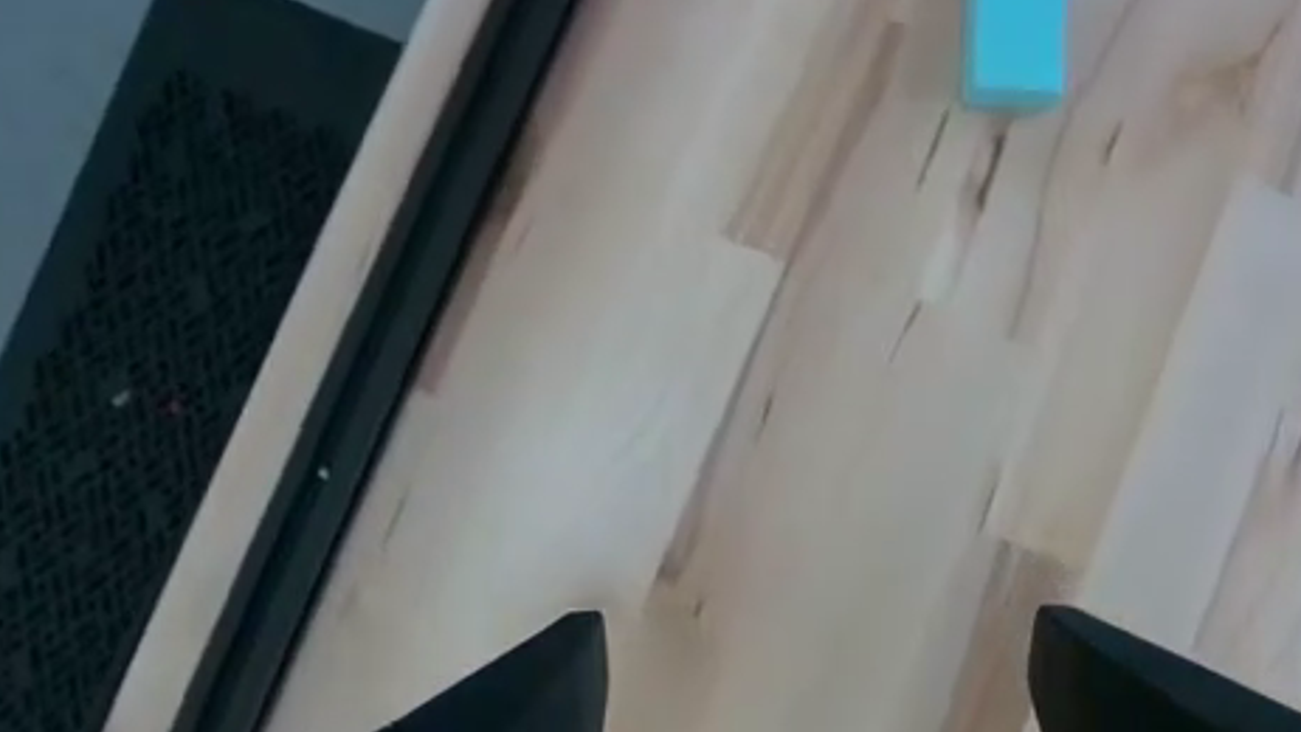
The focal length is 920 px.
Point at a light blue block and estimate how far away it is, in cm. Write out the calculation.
Position in the image: (1015, 71)
Opposite edges: (968, 41), (1066, 44)
Apparent span = sqrt((1066 - 968)^2 + (44 - 41)^2) = 98 px
Real span ≈ 3.3 cm
Distance from the camera = focal length * real span / apparent span = 920 * 3.3 / 98 = 31.0 cm
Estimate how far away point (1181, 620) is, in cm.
30.7
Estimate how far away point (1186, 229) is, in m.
0.31
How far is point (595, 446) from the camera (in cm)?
29.8
